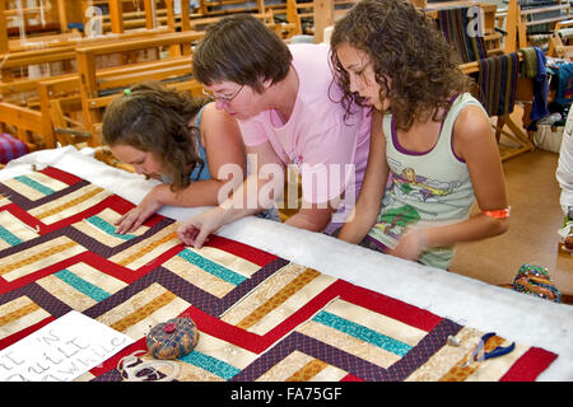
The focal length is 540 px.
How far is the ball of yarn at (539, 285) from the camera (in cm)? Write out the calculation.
Opposite edges: (511, 283), (561, 297)
Real span ≈ 13.0 cm
Span in the image = sqrt((561 - 511)^2 + (297 - 283)^2) = 52 px
Distance = focal length * real span / span in the image = 540 * 13.0 / 52 = 135.0 cm
